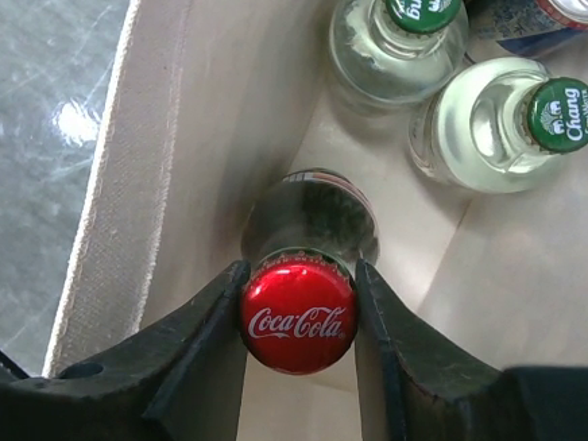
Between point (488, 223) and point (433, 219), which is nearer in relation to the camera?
point (488, 223)

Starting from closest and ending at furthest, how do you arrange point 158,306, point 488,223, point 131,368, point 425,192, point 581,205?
1. point 131,368
2. point 158,306
3. point 581,205
4. point 488,223
5. point 425,192

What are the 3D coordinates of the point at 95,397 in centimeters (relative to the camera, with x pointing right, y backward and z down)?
(-1.2, -3.3, 1.1)

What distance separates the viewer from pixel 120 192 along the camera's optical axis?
110mm

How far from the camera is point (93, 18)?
35.4cm

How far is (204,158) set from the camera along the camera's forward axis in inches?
6.27

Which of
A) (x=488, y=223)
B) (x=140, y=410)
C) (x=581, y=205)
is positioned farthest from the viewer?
(x=488, y=223)

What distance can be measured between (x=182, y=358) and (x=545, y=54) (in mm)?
273

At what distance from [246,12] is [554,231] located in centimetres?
19.8

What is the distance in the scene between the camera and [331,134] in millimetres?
353

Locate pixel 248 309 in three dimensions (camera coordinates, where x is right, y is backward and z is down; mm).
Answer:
(-9, -108, 18)

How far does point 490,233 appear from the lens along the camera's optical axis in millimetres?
318

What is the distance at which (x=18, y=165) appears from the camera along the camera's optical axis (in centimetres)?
36.8

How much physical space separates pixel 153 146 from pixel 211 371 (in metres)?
0.059

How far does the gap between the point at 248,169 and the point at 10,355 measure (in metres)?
0.259

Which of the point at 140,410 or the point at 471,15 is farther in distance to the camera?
the point at 471,15

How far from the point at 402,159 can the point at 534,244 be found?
108 mm

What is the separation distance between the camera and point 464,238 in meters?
0.343

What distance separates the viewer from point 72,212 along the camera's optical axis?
0.370 metres

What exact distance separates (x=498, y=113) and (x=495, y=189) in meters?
0.047

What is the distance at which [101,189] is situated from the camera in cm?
10.5

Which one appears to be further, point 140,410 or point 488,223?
point 488,223

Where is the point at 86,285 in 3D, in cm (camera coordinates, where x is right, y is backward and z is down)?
(-4.2, -11.0, 1.3)
